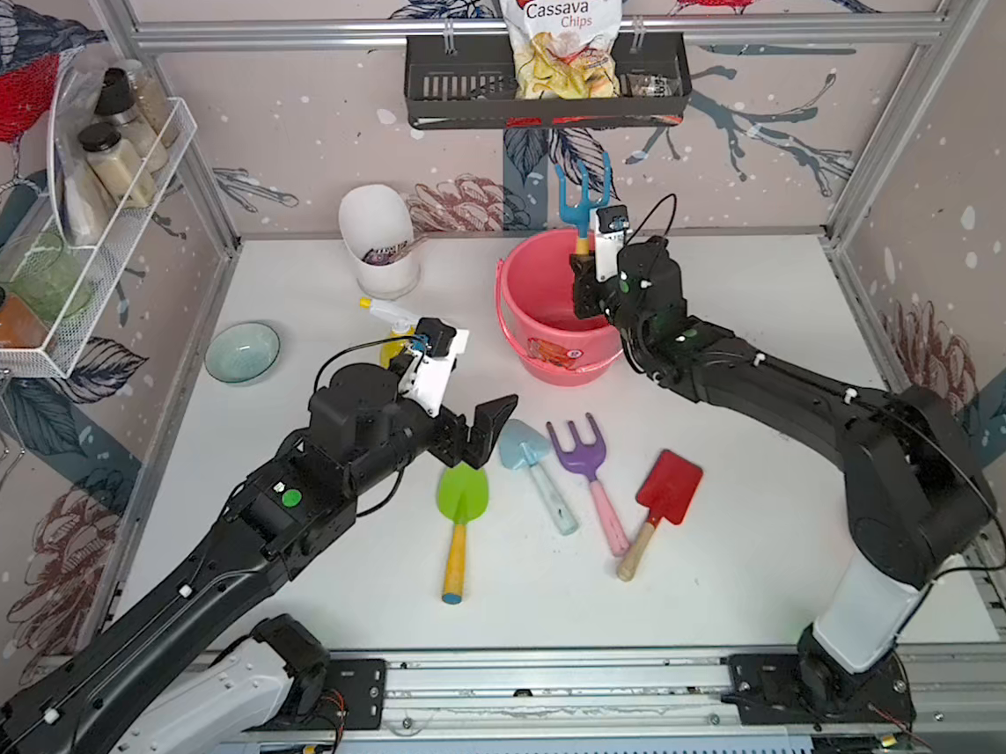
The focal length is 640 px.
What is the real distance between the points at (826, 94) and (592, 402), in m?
0.657
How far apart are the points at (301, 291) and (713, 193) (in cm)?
79.7
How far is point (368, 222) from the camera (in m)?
1.079
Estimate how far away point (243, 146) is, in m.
1.133
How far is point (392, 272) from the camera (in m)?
1.081
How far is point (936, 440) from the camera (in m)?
0.495
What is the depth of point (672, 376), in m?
0.672
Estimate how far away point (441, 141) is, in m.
1.145
